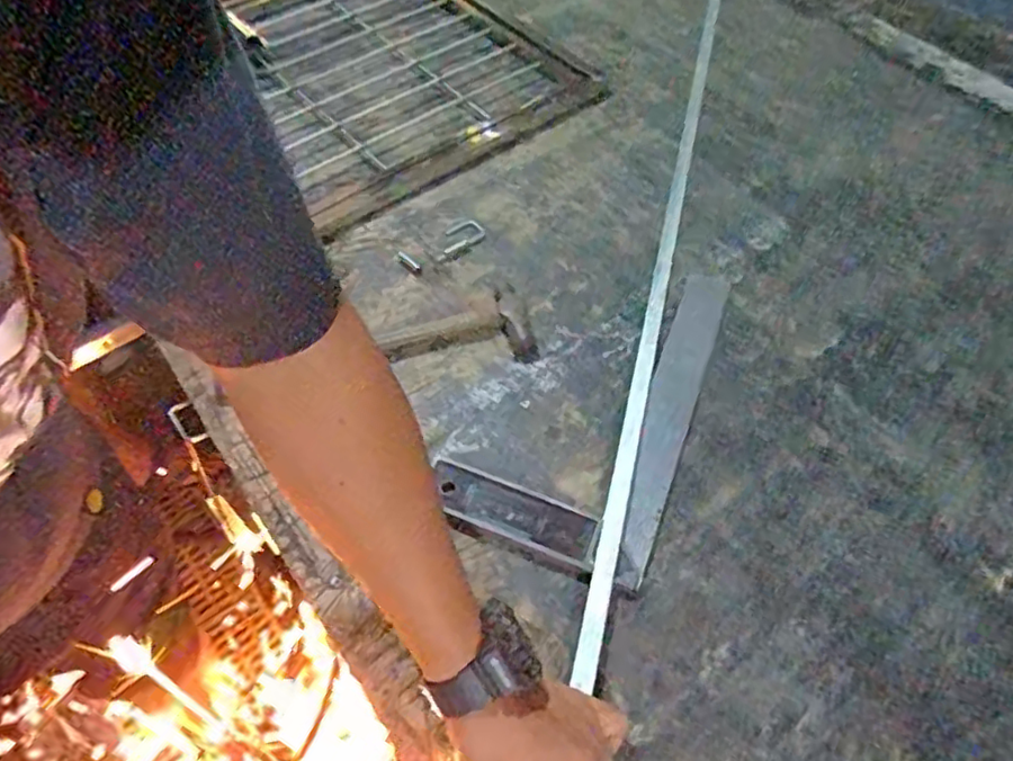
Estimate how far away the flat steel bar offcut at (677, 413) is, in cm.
62.7
